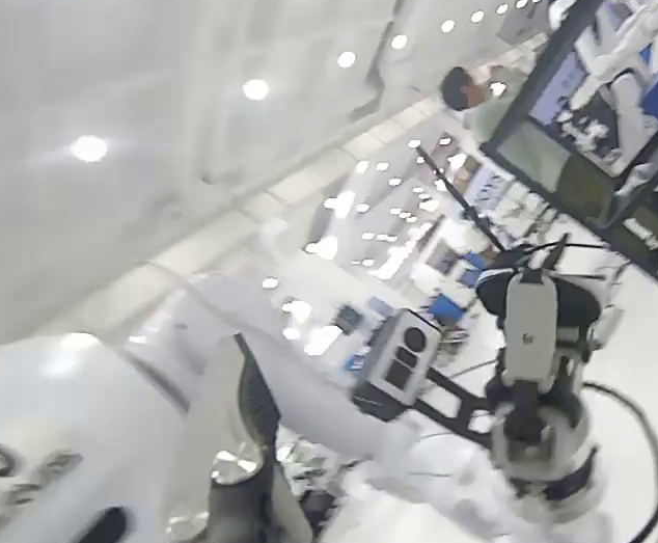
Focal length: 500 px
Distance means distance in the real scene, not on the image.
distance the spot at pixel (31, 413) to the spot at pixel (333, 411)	9.9 inches.
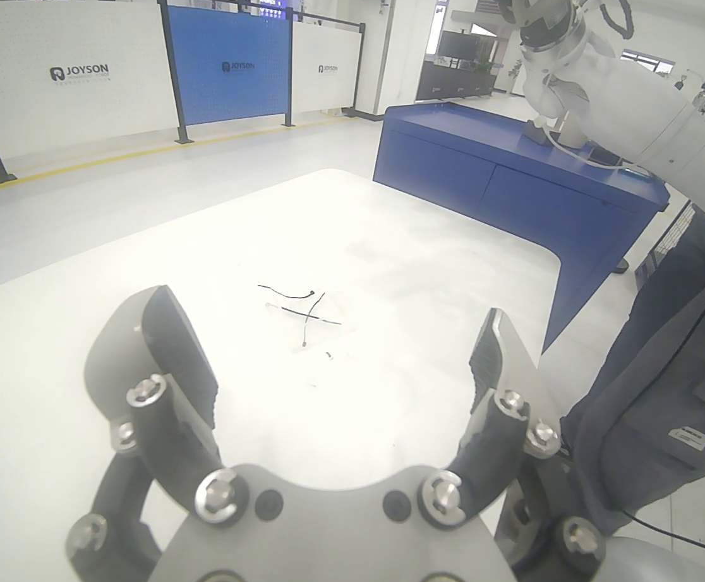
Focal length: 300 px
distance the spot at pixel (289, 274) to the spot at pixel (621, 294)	93.2 inches.
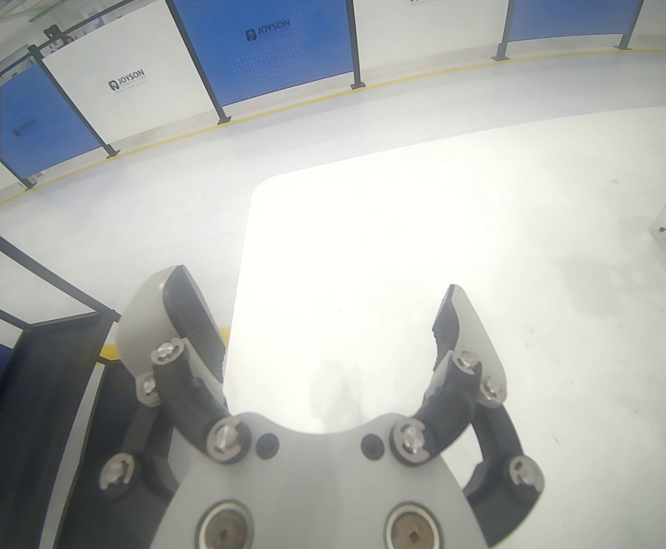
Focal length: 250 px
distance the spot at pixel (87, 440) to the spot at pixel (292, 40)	127.6 inches.
